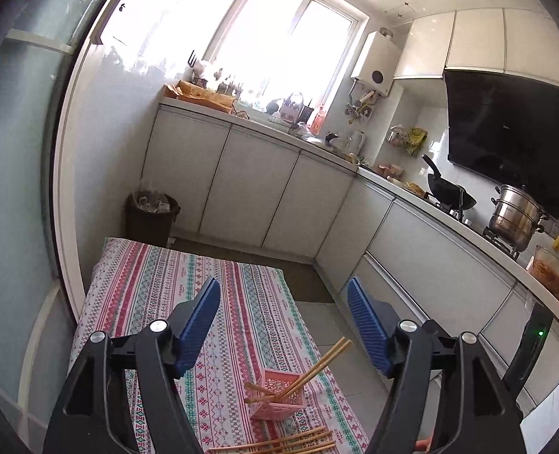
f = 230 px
Where along the depth axis is the worktop @ x=149, y=278, counting from the camera?
(A) 0.28 m (B) 0.53 m
B
Range to the dark bin @ x=152, y=217?
(A) 7.07 m (B) 3.55 m (C) 0.90 m (D) 1.79 m
C
Looking at this photo, is the point at x=205, y=380 farther from the camera than the point at x=310, y=162?
(A) Yes (B) No
B
If you measured straight from the dark bin @ x=152, y=217 to the worktop @ x=149, y=278 with a ruler, what would you get?
(A) 0.46 m (B) 0.75 m (C) 0.28 m (D) 1.23 m
A
